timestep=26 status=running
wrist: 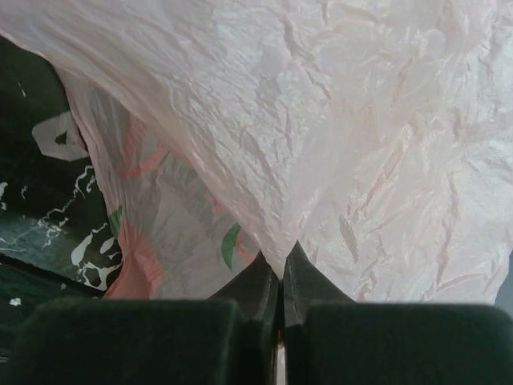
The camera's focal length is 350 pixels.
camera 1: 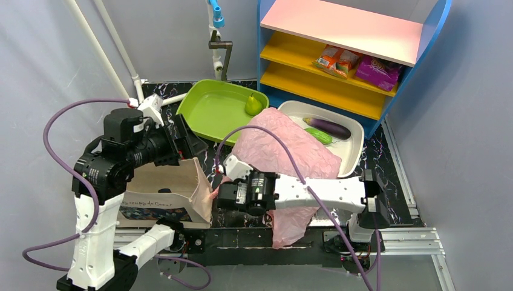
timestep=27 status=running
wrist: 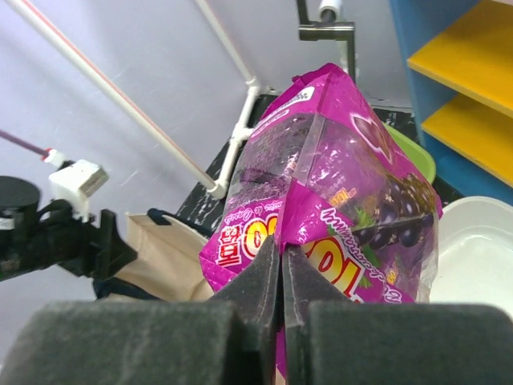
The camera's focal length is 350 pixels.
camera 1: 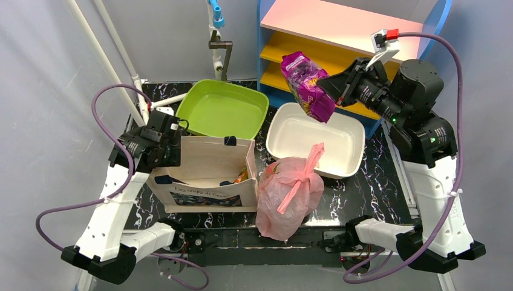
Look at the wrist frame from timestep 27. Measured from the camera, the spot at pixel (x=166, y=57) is 87.7 cm away.
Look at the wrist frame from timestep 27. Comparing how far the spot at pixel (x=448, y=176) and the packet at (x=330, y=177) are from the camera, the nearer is the packet at (x=330, y=177).
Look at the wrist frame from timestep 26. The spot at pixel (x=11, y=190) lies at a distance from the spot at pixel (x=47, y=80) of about 7.9 cm.
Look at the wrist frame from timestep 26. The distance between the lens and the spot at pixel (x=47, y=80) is 24.7 cm.
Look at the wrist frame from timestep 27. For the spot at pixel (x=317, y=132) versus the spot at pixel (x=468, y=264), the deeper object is the spot at pixel (x=468, y=264).
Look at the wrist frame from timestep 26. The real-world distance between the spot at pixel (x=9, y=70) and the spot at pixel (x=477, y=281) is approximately 34.4 cm.
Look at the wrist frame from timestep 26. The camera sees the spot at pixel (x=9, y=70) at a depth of 23.6 cm.
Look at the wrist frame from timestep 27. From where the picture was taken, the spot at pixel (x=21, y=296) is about 80.5 cm away.
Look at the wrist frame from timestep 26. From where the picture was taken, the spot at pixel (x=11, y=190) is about 25.0 cm away.
